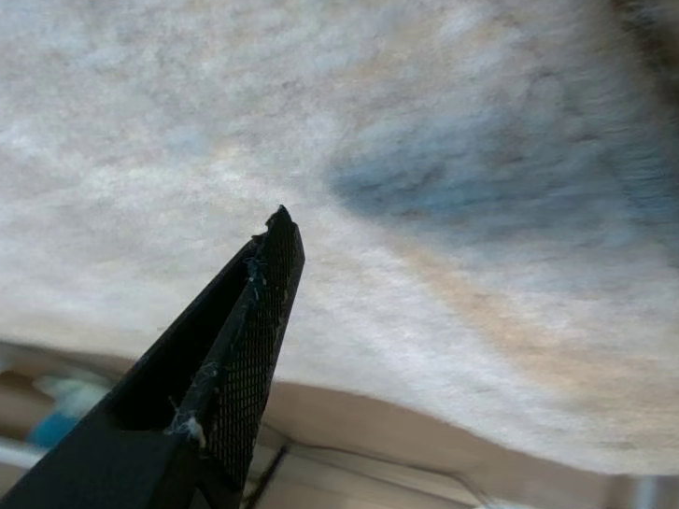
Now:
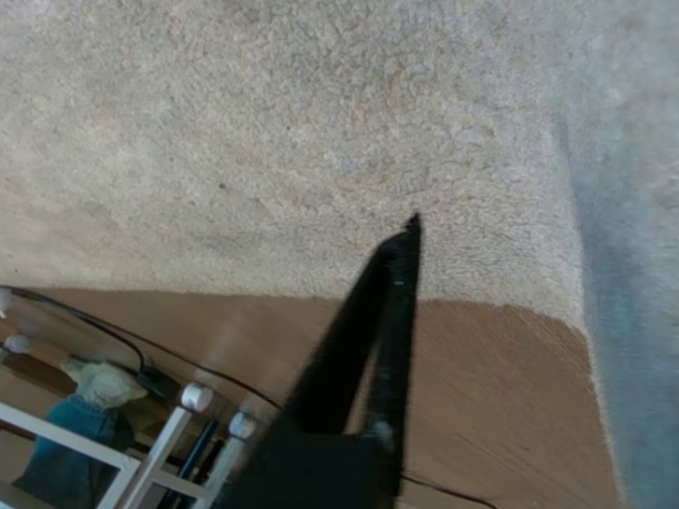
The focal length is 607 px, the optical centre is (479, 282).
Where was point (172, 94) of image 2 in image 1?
[116, 290]
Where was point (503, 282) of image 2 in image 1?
[406, 397]
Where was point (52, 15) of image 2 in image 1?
[9, 249]
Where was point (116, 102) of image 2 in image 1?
[69, 285]
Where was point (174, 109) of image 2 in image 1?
[119, 295]
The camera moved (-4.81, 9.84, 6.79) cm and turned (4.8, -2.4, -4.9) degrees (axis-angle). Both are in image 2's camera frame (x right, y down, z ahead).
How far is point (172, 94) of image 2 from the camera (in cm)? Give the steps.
Same point in image 1: (116, 290)
Lens distortion: small
With the camera's turn undone = (116, 290) rotated by (-4.8, 2.4, 4.9) degrees = (147, 311)
Disparity in y = 311 − 94 = 217 px
Pixels from centre = 311 − 282 = 29 px
Depth = (focal length × move down − pixels from centre × move ahead) / disparity = (607 × 9.84 − 29 × 6.79) / 217 = (5972.88 − 196.91) / 217 = 5775.97 / 217 = 26.6 cm
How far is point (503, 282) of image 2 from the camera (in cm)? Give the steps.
Same point in image 1: (406, 397)
Lens distortion: small
With the camera's turn undone = (406, 397) rotated by (-4.8, 2.4, 4.9) degrees = (419, 444)
Disparity in y = 444 − 282 = 162 px
Pixels from centre = 444 − 282 = 162 px
Depth = (focal length × move down − pixels from centre × move ahead) / disparity = (607 × 9.84 − 162 × 6.79) / 162 = (5972.88 − 1099.98) / 162 = 4872.9 / 162 = 30.1 cm
